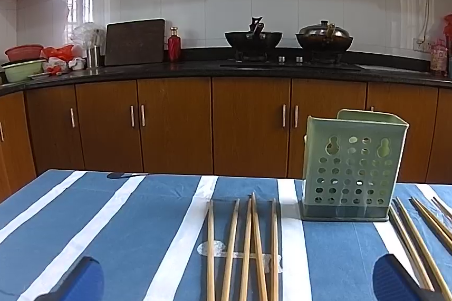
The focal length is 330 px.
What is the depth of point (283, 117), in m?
1.556
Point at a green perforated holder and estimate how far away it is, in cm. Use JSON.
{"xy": [354, 151], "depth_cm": 39.6}
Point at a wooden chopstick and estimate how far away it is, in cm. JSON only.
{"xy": [231, 241], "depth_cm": 38.1}
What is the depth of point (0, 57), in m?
1.885
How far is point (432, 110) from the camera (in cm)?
147.2
